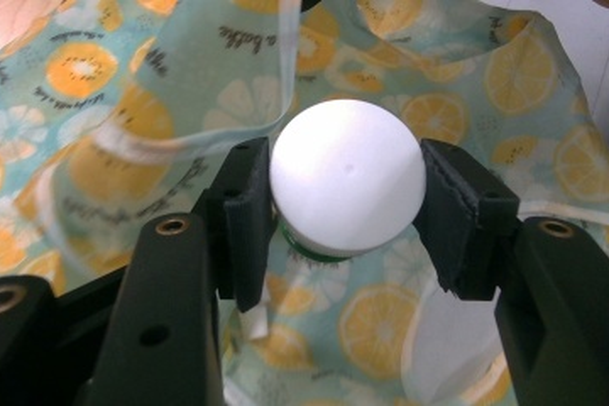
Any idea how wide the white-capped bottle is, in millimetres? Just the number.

37

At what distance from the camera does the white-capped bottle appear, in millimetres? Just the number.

85

